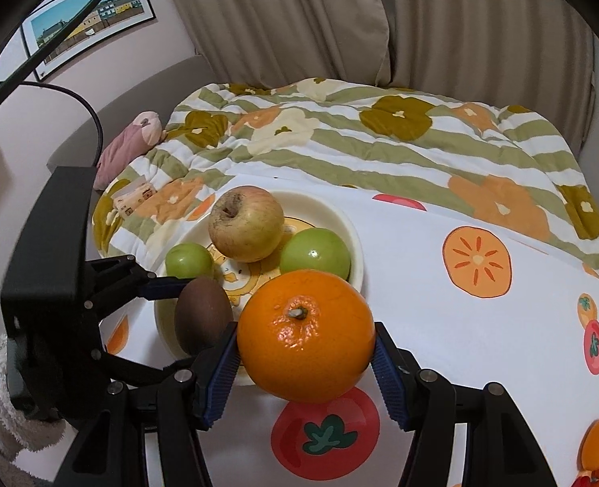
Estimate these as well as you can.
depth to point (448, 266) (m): 0.196
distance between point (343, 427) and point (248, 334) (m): 0.117
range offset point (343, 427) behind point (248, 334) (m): 0.047
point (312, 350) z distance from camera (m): 0.078
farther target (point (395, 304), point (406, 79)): point (406, 79)
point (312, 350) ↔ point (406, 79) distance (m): 1.193
